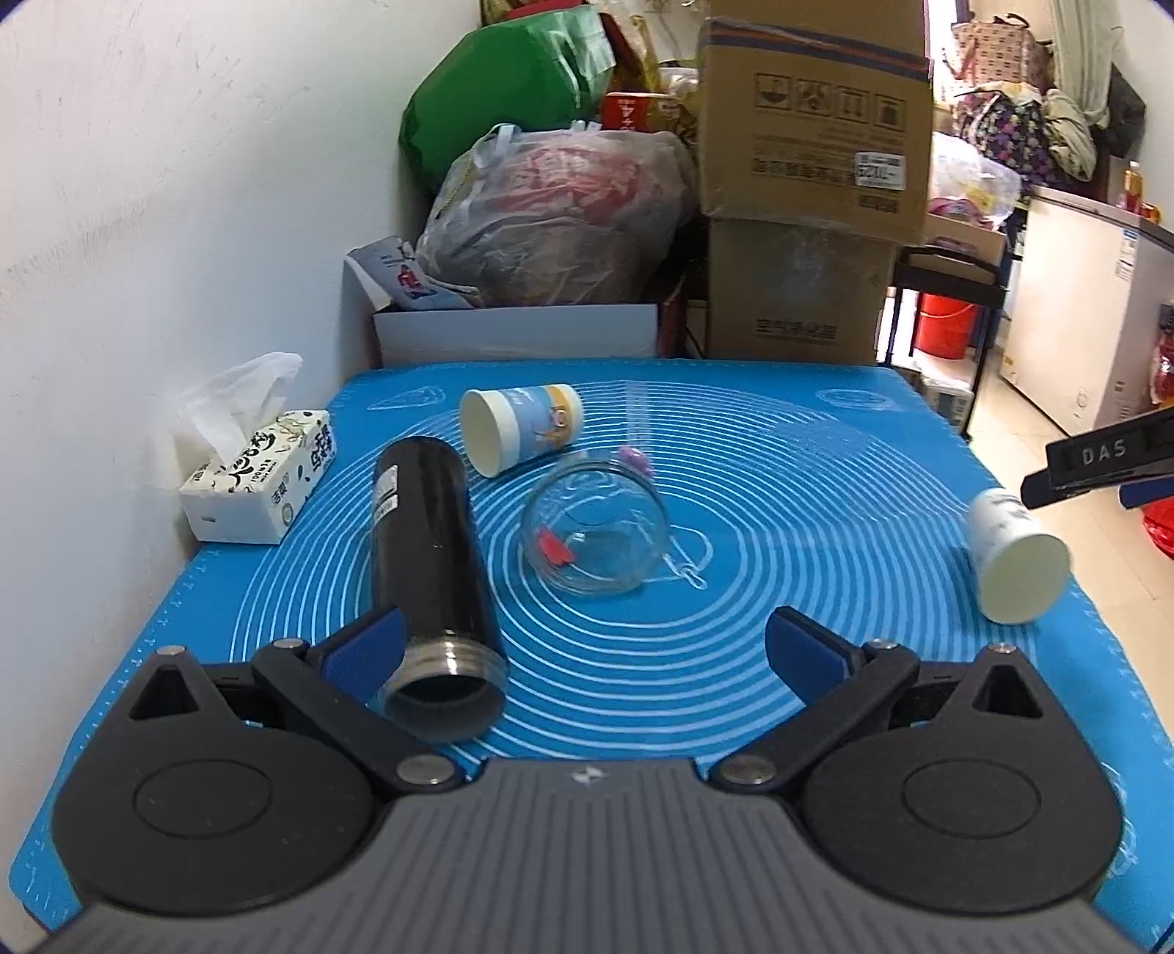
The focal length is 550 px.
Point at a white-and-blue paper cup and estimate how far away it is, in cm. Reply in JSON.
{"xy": [519, 425], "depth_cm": 40.7}
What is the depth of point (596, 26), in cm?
72.1
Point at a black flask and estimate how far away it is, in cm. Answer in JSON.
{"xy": [428, 536], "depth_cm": 27.3}
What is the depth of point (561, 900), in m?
0.040
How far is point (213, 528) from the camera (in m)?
0.350
